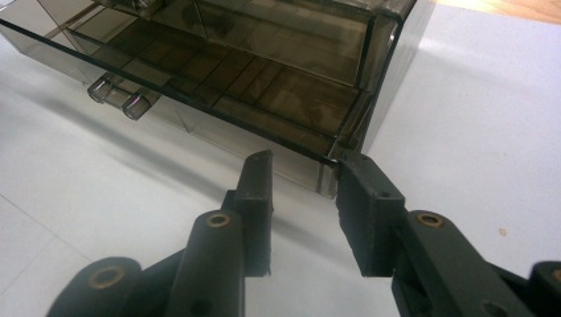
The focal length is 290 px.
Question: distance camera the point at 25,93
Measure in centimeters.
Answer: About 23.0 centimeters.

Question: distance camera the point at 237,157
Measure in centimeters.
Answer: About 18.2 centimeters.

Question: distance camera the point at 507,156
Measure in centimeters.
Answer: About 16.7 centimeters.

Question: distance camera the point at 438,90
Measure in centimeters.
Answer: About 19.7 centimeters.

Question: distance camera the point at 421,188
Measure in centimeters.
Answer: About 16.1 centimeters.

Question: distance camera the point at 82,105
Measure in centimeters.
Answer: About 21.8 centimeters.

